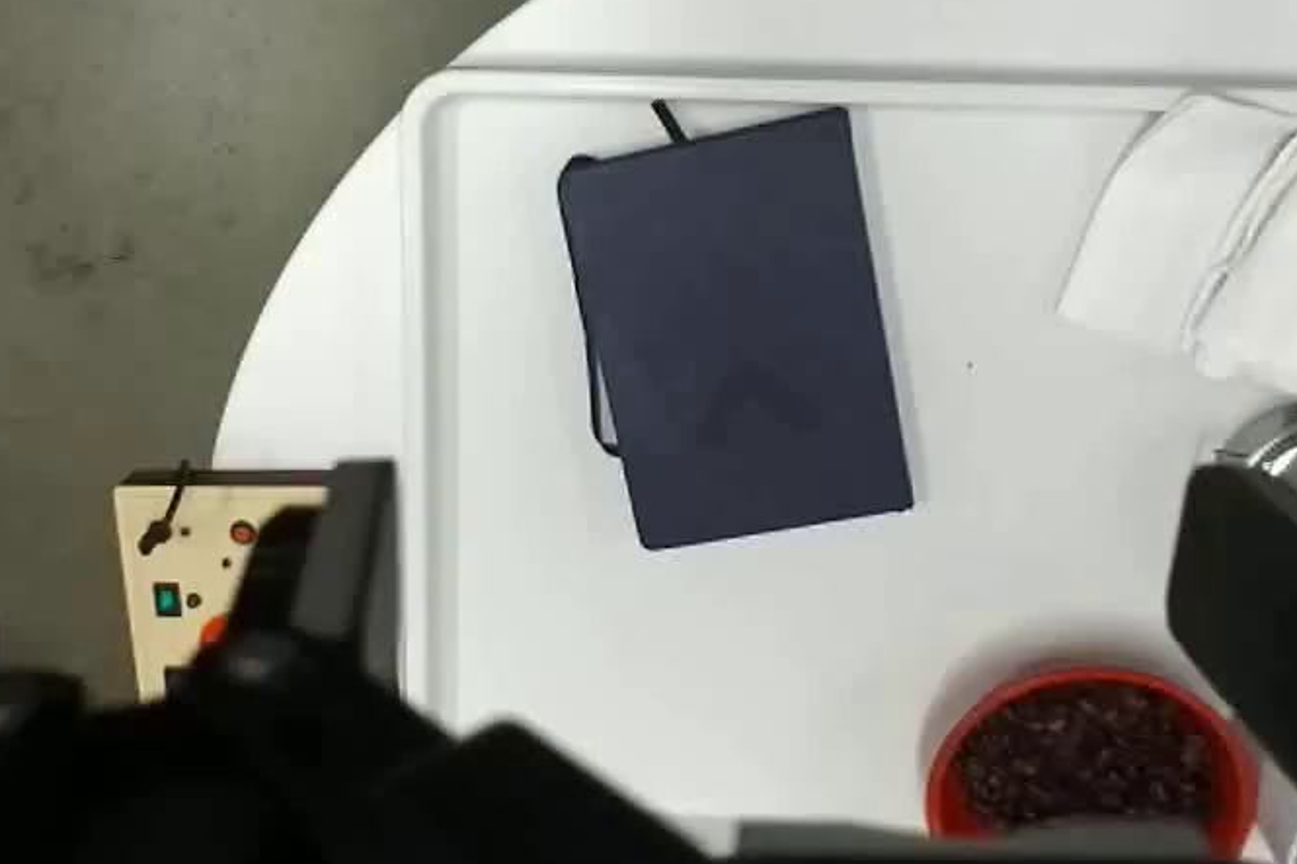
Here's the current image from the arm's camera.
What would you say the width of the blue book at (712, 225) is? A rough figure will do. about 0.15m
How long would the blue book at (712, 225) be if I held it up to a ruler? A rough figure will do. about 0.21m
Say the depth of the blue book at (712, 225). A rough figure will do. about 0.72m
